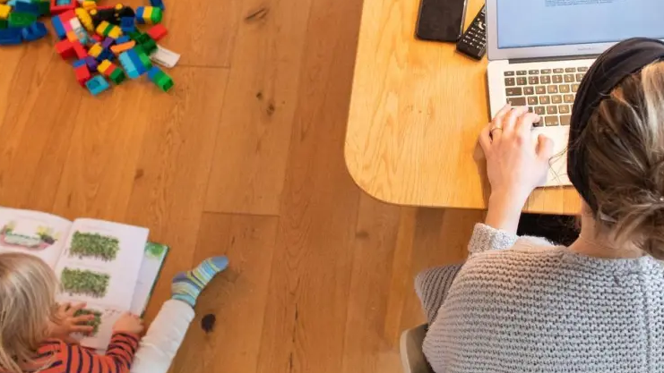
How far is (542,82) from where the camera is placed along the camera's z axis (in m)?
1.30

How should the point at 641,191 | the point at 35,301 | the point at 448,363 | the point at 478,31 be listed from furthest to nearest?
the point at 35,301 > the point at 478,31 > the point at 448,363 > the point at 641,191

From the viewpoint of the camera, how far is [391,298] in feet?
6.25

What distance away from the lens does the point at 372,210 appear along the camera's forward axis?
2.11 metres

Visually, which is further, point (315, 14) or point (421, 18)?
point (315, 14)

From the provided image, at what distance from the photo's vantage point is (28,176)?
2.26 metres

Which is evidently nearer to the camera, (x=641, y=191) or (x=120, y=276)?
(x=641, y=191)

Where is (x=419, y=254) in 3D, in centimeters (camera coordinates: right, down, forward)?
(19, 15, 197)

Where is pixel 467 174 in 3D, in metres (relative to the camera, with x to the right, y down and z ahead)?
(0.19, -0.02, 1.28)

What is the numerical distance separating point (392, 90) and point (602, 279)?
500 mm

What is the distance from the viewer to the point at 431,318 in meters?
1.34

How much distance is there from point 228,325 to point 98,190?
18.4 inches

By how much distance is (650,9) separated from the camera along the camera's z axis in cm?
125

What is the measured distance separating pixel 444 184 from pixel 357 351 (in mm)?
780

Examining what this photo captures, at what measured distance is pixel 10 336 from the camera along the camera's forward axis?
5.49 ft

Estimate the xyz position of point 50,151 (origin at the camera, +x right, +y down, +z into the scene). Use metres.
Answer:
(-0.66, -0.08, 2.28)

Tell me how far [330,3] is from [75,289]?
3.02ft

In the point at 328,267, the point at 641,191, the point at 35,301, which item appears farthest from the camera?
the point at 328,267

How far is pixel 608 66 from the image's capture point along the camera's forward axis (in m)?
0.94

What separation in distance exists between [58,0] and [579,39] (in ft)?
5.05

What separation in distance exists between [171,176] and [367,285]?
0.54 m

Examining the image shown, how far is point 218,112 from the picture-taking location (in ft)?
7.41

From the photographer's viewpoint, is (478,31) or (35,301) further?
(35,301)
